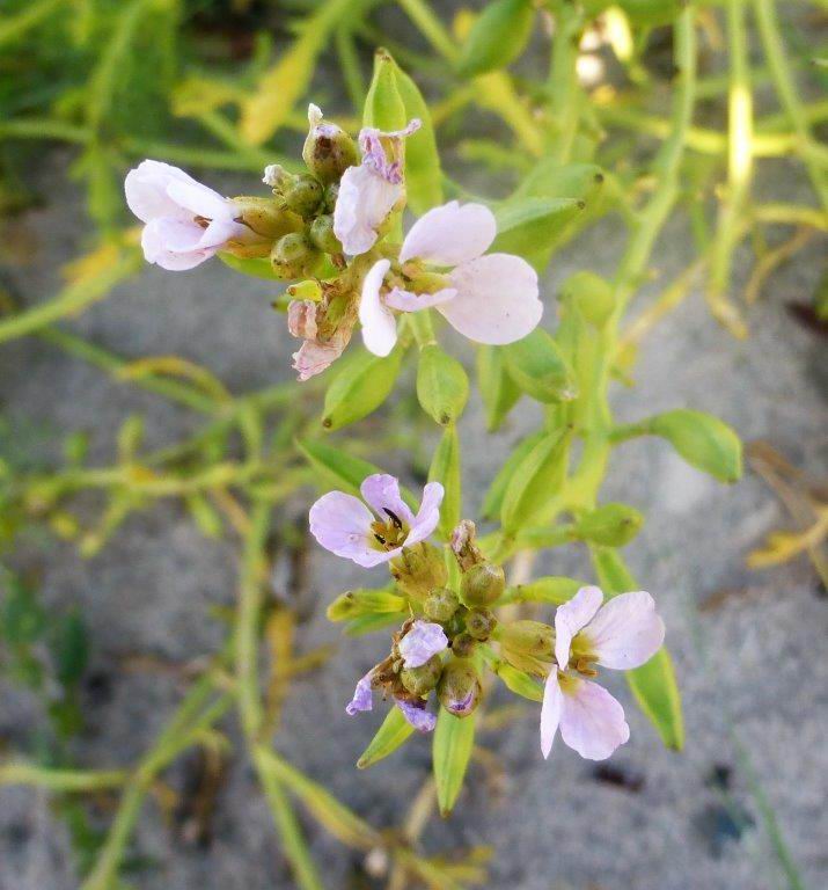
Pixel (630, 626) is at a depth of 10 centimeters.
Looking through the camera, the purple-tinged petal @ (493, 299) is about 10 centimeters away.
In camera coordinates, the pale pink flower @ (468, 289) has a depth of 10 centimeters.
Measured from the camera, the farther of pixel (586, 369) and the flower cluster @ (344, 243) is pixel (586, 369).
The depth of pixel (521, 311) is 10 centimeters.
